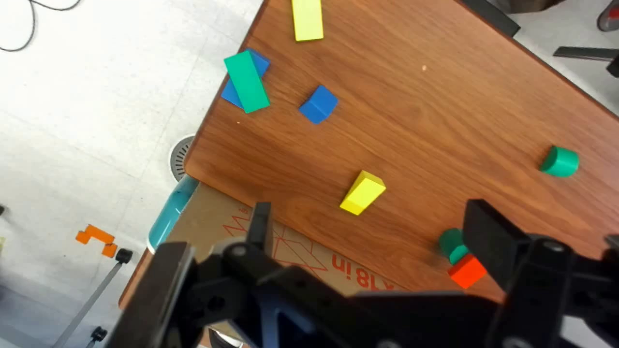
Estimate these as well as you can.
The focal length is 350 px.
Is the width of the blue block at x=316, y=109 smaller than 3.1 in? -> Yes
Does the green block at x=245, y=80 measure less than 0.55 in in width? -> No
